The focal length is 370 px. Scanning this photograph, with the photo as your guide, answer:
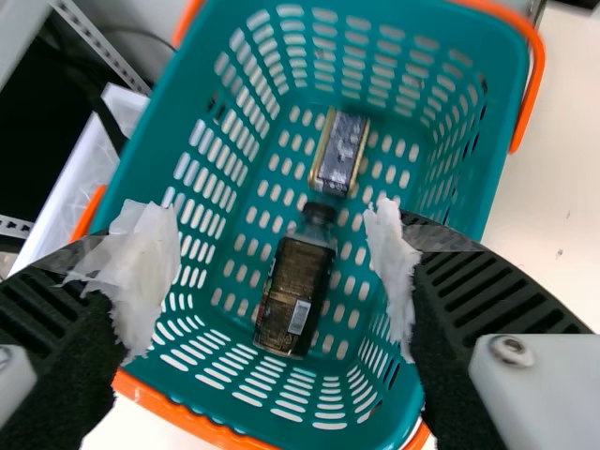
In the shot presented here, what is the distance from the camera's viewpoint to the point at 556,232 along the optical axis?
0.296m

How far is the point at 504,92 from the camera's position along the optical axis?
26.8 cm

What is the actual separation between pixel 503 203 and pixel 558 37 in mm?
165

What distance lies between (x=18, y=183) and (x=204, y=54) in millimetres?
445

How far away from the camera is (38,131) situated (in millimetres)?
573

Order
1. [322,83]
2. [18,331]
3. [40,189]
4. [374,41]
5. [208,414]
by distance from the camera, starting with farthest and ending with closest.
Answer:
[40,189], [322,83], [374,41], [208,414], [18,331]

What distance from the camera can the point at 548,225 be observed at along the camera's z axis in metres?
0.297

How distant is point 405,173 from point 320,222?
128 millimetres

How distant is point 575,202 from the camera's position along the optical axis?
0.978 ft

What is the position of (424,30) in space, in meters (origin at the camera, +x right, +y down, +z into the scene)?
(0.104, -0.159, 0.305)

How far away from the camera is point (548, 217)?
0.979 ft

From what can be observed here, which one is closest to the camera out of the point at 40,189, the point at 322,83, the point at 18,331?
the point at 18,331

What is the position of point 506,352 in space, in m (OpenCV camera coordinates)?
(0.037, 0.024, 0.065)

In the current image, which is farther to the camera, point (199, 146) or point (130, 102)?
point (130, 102)

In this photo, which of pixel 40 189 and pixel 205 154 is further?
pixel 40 189

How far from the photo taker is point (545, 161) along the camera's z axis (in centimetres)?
30.7

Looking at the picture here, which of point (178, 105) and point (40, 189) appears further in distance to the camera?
point (40, 189)

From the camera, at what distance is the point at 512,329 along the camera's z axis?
0.075m

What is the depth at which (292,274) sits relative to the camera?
0.381 m

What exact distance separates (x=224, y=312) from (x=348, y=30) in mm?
329

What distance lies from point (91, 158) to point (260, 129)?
23.1 cm

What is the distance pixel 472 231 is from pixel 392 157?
0.747ft

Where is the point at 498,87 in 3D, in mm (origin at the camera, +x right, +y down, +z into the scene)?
(153, -101, 279)
